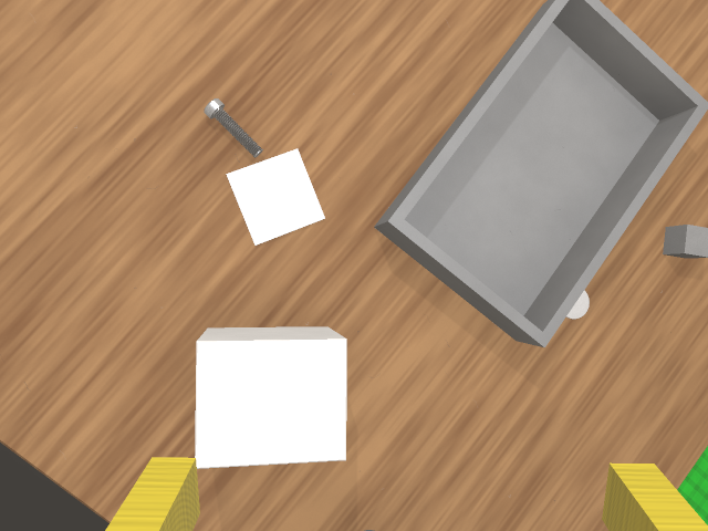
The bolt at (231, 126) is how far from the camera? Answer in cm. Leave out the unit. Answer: 34.1
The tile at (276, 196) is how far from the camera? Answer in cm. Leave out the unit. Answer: 35.3
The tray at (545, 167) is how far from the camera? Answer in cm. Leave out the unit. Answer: 38.7
